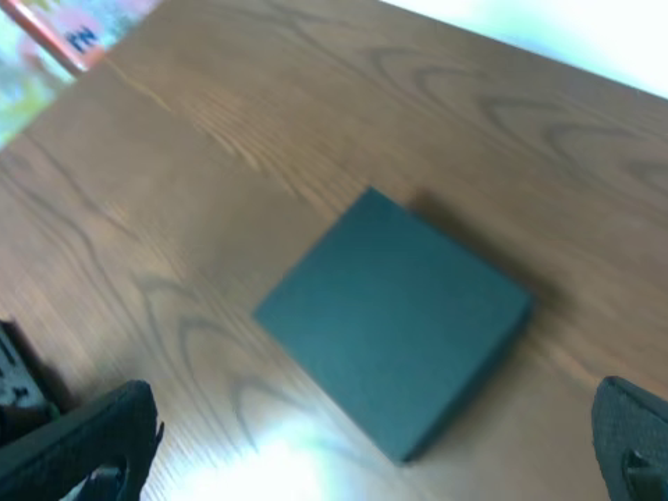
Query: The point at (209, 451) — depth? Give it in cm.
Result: ~50.1 centimetres
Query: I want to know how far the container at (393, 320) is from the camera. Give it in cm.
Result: ~40.9 centimetres
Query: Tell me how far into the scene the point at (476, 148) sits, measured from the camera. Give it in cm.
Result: ~55.6 centimetres
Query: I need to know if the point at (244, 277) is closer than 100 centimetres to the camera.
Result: yep
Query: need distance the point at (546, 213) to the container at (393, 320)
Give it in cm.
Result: ~22.9 centimetres
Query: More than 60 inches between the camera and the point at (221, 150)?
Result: nope
